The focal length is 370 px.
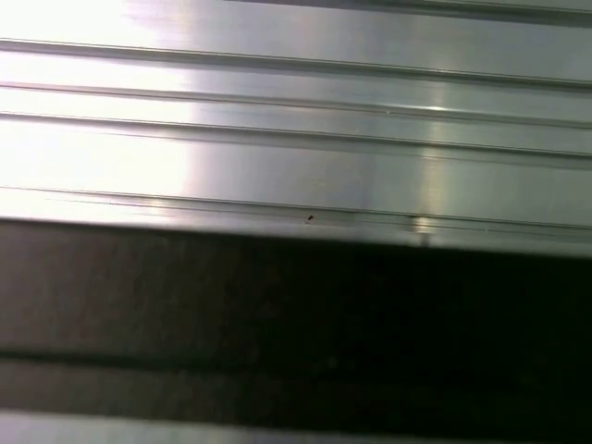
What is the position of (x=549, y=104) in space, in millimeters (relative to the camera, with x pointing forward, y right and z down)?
(197, 139, -67)

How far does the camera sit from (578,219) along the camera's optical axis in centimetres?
20.8

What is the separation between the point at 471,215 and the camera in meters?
0.210

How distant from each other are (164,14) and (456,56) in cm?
15.8

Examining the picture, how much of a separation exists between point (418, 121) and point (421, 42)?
1.63 inches

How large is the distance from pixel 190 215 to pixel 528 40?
0.683ft

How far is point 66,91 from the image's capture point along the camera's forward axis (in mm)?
195

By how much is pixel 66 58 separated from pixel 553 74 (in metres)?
0.261

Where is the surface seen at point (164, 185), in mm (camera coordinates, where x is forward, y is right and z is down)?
(203, -72, -23)

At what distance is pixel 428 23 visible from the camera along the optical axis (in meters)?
0.194

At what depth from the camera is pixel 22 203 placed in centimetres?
21.1

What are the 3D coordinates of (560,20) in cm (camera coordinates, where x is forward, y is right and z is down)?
(19.4, 14.2, -11.0)

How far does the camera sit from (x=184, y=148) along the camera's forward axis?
0.662 feet

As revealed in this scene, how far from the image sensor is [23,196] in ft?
0.684

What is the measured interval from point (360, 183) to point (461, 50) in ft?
0.288

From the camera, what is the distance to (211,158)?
20.2 cm

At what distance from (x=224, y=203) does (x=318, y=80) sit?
0.283 ft

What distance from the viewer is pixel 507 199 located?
20.8 centimetres
